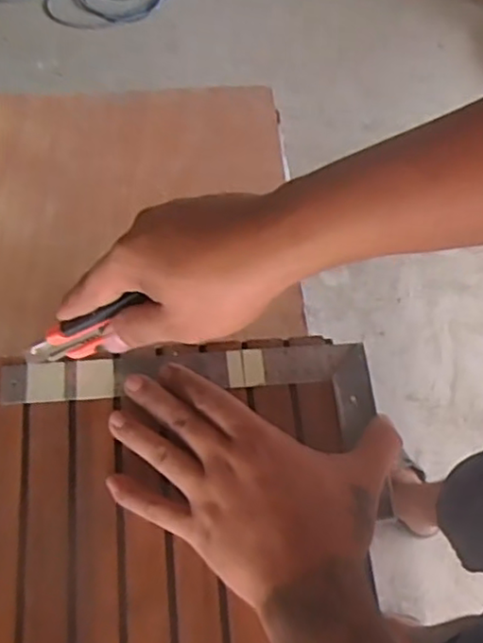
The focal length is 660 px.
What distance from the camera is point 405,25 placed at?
6.215 feet

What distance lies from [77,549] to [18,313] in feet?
0.66

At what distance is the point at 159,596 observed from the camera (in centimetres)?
39.6

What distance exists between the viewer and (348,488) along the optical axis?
1.280 feet

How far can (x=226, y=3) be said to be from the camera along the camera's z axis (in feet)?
6.24

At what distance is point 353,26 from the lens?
1.90 meters

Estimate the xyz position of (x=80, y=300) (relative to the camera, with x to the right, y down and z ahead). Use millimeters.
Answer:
(-98, -13, 401)

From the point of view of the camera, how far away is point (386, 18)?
6.251 feet

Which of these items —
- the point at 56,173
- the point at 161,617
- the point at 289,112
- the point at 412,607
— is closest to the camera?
the point at 161,617

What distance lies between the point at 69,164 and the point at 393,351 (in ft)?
3.41

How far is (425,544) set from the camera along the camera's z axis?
50.54 inches

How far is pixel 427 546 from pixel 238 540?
3.378 feet

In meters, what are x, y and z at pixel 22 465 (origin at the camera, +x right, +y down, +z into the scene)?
(-0.143, 0.094, 0.424)

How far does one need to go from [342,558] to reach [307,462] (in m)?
0.06

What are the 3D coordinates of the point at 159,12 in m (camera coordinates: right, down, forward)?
(-0.234, -0.879, 1.875)

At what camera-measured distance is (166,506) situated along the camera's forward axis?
1.300 feet

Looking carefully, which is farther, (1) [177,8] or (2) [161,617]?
(1) [177,8]

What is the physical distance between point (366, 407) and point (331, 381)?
0.097 feet

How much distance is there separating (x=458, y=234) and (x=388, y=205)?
0.146ft

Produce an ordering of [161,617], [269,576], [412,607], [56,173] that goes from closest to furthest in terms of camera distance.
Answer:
[269,576] → [161,617] → [56,173] → [412,607]

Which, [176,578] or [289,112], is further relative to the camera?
[289,112]

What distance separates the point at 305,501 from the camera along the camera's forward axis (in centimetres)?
37.3

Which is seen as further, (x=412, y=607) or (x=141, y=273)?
(x=412, y=607)
